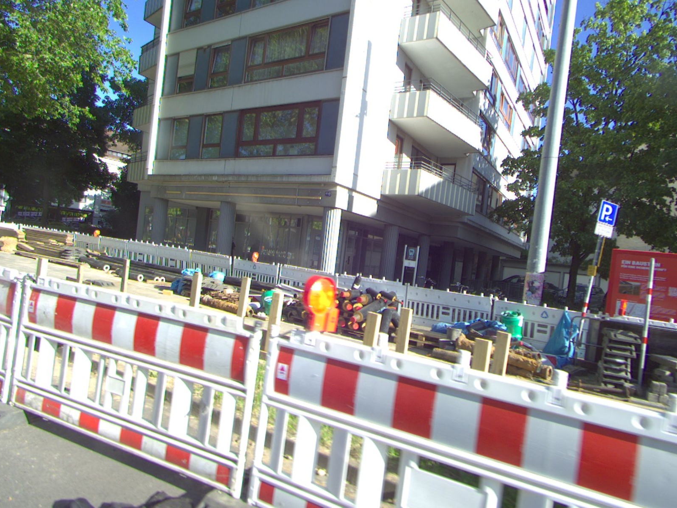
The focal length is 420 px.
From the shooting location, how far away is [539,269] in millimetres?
10702

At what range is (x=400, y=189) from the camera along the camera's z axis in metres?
15.4

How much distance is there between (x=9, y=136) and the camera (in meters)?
33.6

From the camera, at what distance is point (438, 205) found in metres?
17.1

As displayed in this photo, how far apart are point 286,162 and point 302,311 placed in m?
6.66

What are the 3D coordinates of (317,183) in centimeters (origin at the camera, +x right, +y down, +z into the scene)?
(-68, -226, 1404)

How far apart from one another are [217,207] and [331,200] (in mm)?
8436

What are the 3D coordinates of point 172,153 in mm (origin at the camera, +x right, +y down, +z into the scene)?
(-7358, -4281, 18833)

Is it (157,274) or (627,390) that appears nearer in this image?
(627,390)

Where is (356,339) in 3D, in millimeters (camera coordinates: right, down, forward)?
(387, 1752, 8841)

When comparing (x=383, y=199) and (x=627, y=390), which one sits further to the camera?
(x=383, y=199)

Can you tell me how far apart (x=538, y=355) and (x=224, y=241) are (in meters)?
12.5

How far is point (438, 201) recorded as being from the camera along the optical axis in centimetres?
1614

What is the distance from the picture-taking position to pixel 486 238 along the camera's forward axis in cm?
2407

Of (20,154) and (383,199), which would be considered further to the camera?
(20,154)

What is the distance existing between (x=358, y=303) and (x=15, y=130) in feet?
114

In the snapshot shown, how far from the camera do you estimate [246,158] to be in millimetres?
15977

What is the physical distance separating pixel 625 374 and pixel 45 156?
38174 millimetres

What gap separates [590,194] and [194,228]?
61.1 feet

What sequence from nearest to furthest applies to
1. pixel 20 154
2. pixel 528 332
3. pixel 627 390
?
1. pixel 627 390
2. pixel 528 332
3. pixel 20 154

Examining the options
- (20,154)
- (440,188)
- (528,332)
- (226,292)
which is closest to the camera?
(528,332)

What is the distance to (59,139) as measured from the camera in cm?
3281

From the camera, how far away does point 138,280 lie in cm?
1419
